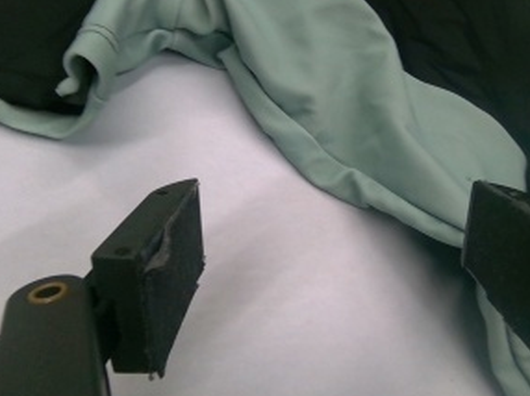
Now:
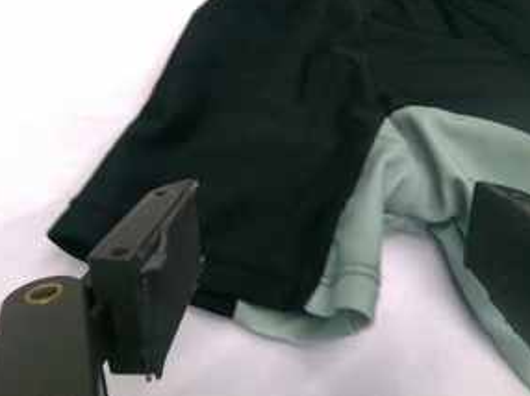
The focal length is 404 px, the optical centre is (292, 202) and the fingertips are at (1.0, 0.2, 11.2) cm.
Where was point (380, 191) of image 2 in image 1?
out of view
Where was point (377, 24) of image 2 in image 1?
out of view
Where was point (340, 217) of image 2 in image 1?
[92, 10]
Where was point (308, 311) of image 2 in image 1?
[59, 94]
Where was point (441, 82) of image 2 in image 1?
out of view
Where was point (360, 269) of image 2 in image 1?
[92, 28]
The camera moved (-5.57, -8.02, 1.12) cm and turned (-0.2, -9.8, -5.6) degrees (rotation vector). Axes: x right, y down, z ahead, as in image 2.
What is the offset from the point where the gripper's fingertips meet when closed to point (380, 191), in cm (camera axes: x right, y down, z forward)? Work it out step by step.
Same point in image 1: out of view, so can't triangulate
Depth by eye ≈ 14.0 cm
Right of the camera = (x − centre x) × depth / focal length = (380 − 292) × 14.0 / 404 = 3.0 cm
Down from the camera = (y − centre y) × depth / focal length = (191 − 202) × 14.0 / 404 = -0.4 cm
From the fingertips = (right, down, depth) − fingertips = (3.0, -0.4, 14.0) − (1.0, 0.2, 11.2) = (2.0, -0.6, 2.8) cm
Between the fingers? no
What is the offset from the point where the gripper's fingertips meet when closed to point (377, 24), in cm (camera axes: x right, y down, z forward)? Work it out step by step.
Same point in image 1: out of view, so can't triangulate
Depth by eye ≈ 19.8 cm
Right of the camera = (x − centre x) × depth / focal length = (377 − 292) × 19.8 / 404 = 4.2 cm
Down from the camera = (y − centre y) × depth / focal length = (24 − 202) × 19.8 / 404 = -8.7 cm
From the fingertips = (right, down, depth) − fingertips = (4.2, -8.7, 19.8) − (1.0, 0.2, 11.2) = (3.2, -8.9, 8.6) cm
Between the fingers? no
